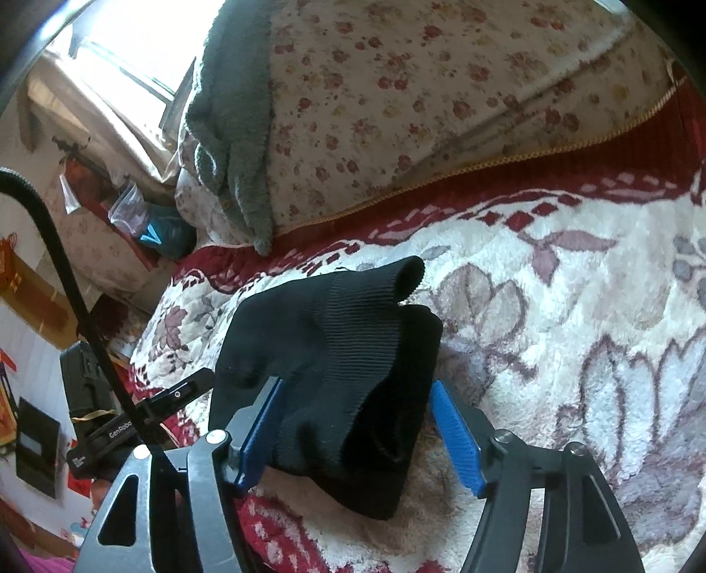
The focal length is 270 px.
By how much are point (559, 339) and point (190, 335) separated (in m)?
0.711

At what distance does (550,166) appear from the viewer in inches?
8.50

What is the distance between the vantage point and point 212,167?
52.3 cm

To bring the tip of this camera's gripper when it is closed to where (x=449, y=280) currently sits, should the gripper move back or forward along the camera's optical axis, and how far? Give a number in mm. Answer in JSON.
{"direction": "forward", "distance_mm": 74}

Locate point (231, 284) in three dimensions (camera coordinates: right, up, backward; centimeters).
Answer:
(-31.9, 7.0, -64.9)

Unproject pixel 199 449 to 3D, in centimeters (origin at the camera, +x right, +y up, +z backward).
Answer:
(-4.9, -4.4, -6.7)

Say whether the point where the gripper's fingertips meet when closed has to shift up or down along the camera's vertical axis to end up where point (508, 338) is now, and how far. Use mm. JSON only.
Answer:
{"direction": "up", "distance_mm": 20}

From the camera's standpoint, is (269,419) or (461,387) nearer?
(269,419)

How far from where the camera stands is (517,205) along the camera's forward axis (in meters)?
0.213

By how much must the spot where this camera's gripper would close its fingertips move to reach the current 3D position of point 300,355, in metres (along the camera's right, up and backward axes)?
(-0.039, 0.005, -0.059)

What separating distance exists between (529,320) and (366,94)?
390mm

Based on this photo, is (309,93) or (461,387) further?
(309,93)

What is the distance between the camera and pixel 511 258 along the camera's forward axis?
18.1cm

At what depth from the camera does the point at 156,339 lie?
1.962ft

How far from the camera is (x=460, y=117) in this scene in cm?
26.1

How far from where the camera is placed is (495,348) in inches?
5.87

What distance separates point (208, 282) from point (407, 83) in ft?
2.115

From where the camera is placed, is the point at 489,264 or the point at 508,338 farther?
the point at 489,264

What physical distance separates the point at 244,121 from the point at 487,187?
0.487 m

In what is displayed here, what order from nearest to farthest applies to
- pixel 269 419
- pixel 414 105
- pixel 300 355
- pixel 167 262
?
pixel 269 419, pixel 300 355, pixel 414 105, pixel 167 262

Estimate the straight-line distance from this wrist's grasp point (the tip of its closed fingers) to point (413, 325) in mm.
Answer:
44

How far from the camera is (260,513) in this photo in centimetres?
19.8

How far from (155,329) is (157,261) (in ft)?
1.800

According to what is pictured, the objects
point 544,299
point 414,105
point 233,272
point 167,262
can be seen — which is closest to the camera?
point 544,299

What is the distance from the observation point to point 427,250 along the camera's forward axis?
0.245 meters

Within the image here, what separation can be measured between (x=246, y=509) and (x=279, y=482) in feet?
0.227

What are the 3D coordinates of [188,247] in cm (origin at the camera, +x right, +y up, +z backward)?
(-78.1, 30.1, -107.9)
